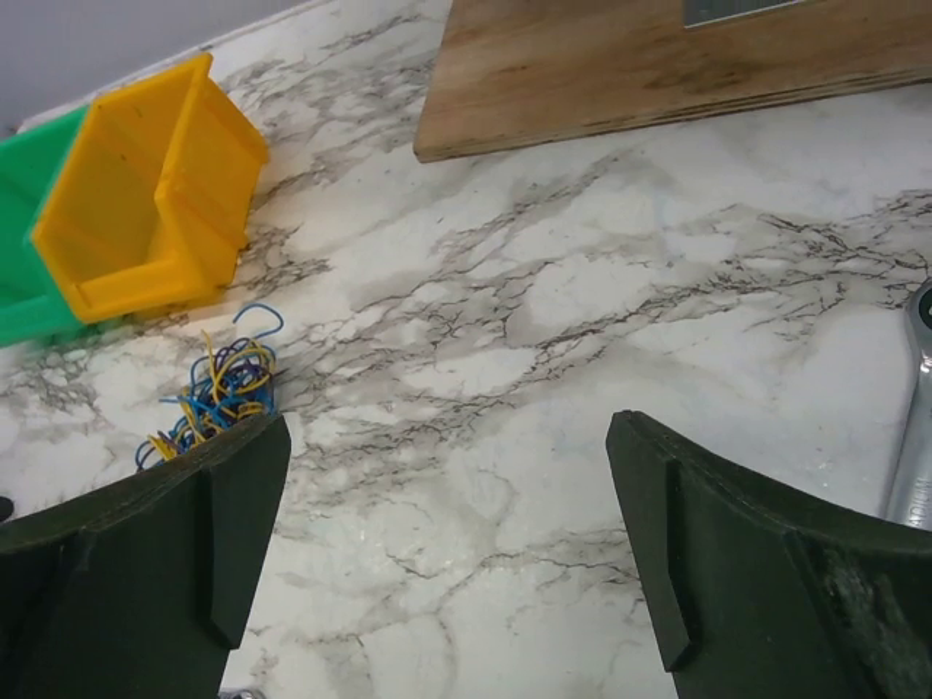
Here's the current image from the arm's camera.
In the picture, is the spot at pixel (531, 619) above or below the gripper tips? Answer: Below.
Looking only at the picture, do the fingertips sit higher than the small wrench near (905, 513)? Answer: Yes.
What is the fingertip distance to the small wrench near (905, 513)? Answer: 17.6 cm.
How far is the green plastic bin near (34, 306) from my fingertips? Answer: 41.8 cm.
